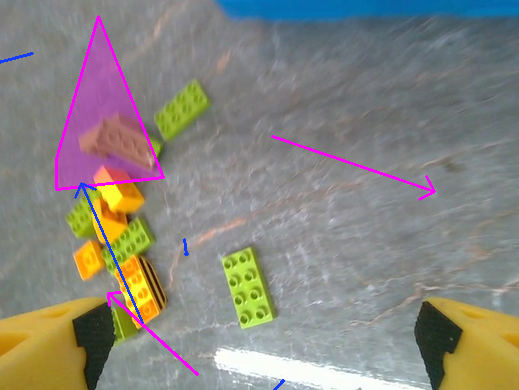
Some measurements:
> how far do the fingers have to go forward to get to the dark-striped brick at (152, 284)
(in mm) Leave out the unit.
175
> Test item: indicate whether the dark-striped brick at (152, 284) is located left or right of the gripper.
left
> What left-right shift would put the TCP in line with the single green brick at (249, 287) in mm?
left: 12
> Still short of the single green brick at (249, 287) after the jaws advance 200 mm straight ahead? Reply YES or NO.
NO
